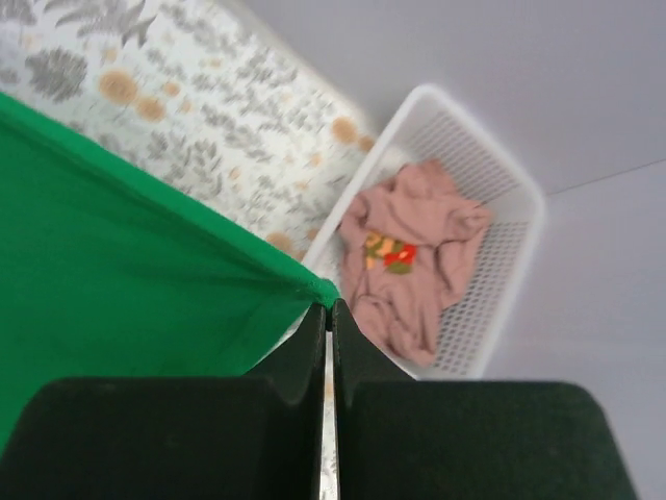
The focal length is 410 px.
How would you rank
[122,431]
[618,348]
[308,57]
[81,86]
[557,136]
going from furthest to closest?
[308,57]
[557,136]
[81,86]
[618,348]
[122,431]

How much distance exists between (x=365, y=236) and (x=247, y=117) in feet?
0.724

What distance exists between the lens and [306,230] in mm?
545

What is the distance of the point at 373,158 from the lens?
1.576 ft

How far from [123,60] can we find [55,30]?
71 millimetres

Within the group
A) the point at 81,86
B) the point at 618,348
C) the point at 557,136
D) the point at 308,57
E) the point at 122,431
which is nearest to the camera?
the point at 122,431

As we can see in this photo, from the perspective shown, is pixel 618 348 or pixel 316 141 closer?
pixel 618 348

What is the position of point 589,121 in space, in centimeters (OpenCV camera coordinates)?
(30.1, -15.6, 47.5)

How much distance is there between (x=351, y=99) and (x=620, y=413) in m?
0.502

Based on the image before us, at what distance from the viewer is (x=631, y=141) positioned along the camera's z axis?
1.546 ft

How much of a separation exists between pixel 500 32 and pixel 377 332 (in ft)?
1.214

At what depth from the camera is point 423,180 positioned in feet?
1.879

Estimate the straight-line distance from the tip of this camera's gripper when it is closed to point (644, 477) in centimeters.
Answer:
34.6

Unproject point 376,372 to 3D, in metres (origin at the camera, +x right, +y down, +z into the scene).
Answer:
(0.009, 0.023, 0.082)

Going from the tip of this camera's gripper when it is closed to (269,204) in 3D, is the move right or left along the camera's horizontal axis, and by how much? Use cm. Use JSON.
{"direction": "left", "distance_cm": 8.2}

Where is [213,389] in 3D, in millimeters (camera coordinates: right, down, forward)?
(-10, 11, 33)

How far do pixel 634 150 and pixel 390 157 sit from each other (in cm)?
30.3

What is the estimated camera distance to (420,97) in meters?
0.532

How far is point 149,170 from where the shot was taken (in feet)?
1.553

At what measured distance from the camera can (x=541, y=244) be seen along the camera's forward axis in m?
0.556

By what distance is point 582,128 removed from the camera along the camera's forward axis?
48.7cm

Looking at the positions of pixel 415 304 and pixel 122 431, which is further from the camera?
pixel 415 304

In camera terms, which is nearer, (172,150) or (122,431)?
(122,431)

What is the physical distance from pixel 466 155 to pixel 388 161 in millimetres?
112

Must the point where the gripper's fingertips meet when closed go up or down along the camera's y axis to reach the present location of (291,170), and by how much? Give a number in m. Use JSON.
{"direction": "up", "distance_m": 0.132}

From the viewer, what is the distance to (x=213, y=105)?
0.518 meters

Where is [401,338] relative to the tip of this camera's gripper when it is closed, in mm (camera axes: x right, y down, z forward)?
(87, 86, 369)
